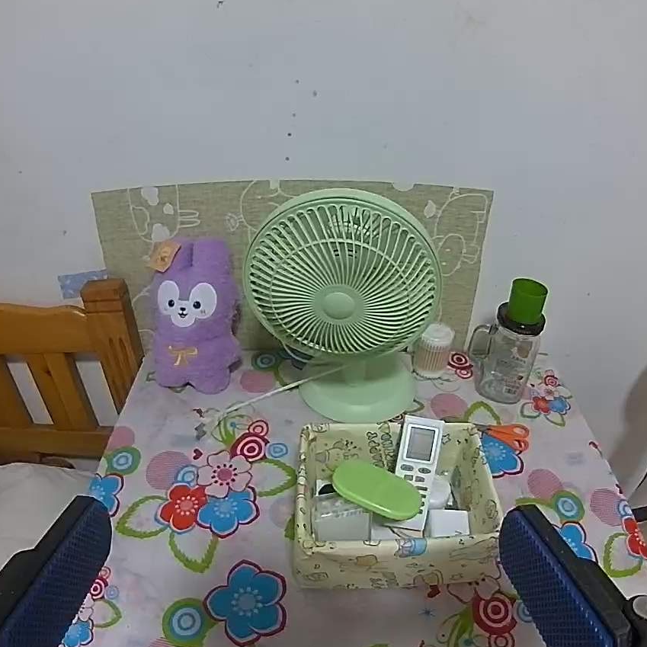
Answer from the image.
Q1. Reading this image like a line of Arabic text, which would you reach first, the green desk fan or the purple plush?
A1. the green desk fan

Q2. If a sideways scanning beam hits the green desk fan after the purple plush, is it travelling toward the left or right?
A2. right

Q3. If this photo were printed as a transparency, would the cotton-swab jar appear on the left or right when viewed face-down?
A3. left

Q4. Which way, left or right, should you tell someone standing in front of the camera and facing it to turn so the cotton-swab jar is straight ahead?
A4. left

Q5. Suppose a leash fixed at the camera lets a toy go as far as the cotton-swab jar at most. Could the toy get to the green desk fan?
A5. yes

